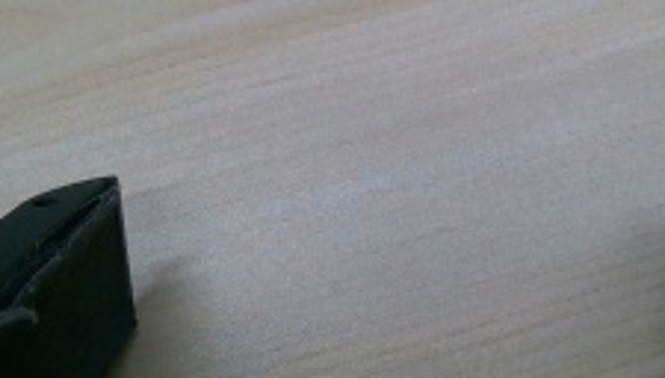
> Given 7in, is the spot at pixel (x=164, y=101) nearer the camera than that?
yes
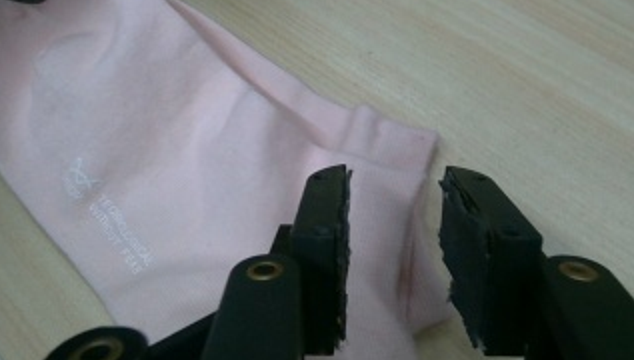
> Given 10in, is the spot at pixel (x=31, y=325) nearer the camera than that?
yes
